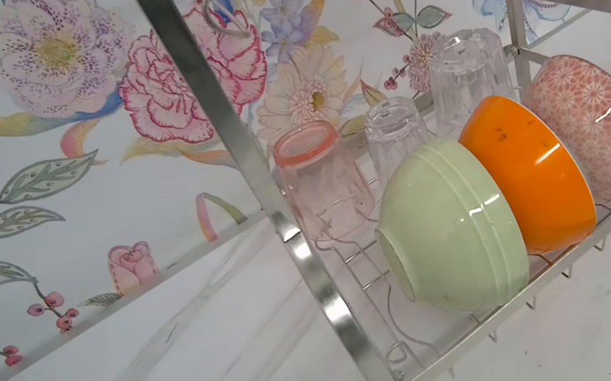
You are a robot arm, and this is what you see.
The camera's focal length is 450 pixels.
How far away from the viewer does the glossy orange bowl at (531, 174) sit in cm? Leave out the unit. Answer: 25.1
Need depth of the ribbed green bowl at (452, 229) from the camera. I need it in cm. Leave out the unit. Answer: 24.6
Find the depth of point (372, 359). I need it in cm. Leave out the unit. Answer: 23.5
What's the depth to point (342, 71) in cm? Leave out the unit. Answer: 59.8
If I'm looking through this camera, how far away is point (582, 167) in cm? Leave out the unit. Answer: 26.9
